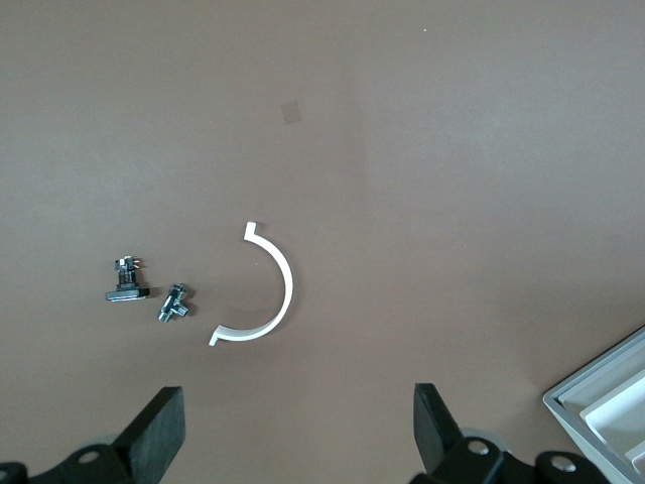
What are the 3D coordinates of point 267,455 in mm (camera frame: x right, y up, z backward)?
(-93, -335, -623)

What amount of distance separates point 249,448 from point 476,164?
21.98 inches

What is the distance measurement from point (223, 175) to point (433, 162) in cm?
30.5

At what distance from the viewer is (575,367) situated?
58.5cm

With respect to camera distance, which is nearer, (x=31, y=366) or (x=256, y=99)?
(x=256, y=99)

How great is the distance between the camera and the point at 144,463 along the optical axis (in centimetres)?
11.9

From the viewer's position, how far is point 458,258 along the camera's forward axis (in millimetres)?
573

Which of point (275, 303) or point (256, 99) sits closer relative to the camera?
point (256, 99)

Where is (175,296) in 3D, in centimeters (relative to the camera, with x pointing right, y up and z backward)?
(-22.5, -7.6, -58.5)

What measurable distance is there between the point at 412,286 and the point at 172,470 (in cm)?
49.0

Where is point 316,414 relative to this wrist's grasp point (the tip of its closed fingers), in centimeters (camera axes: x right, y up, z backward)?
(-0.3, -20.2, -44.7)

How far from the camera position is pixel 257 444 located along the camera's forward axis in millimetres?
621

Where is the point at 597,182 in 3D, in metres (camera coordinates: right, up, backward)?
(0.386, 0.092, -0.551)

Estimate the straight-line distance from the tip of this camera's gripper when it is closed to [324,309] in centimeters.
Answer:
42.7

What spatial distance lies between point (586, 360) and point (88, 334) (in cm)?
76.7

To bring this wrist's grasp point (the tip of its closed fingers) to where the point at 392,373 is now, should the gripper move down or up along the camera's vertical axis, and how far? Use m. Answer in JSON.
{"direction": "down", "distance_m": 0.133}

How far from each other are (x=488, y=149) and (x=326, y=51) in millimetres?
267

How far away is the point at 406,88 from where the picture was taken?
546mm

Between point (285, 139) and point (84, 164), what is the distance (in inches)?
11.98

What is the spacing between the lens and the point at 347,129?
0.56 meters

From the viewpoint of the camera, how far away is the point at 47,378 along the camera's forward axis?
621 mm

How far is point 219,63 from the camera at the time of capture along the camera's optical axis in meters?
0.55

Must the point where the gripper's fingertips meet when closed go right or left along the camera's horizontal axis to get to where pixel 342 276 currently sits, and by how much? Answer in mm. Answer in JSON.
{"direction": "right", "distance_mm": 35}

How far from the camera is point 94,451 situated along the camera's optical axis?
0.342 feet

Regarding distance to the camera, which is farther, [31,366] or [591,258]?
[31,366]
